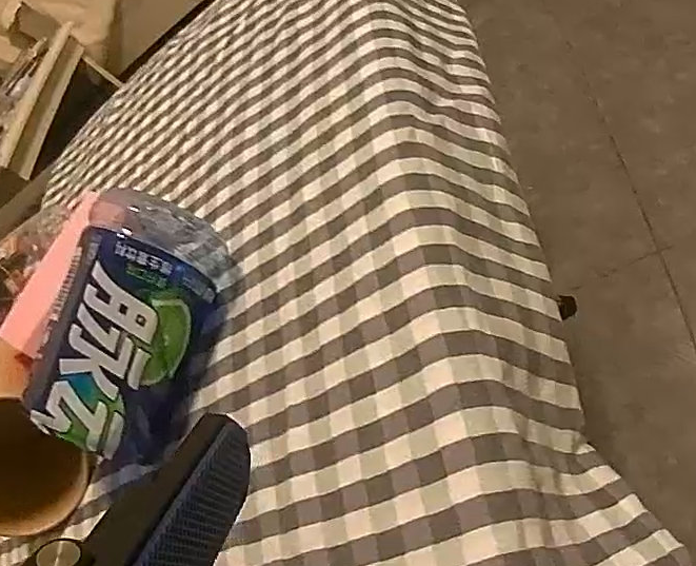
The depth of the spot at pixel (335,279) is 258 mm.
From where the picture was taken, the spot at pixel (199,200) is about 362 mm away.
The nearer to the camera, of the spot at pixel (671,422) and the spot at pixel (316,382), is the spot at pixel (316,382).
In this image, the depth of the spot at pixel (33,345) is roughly 308 mm.
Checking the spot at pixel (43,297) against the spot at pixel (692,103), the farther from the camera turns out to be the spot at pixel (692,103).
